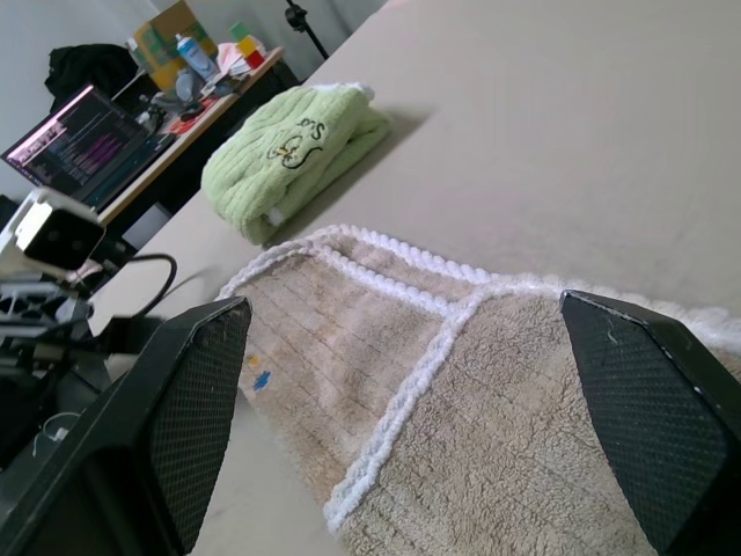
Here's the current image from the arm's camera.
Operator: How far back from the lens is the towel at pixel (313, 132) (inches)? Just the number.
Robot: 14.2
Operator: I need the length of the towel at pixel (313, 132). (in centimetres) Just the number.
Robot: 15.9
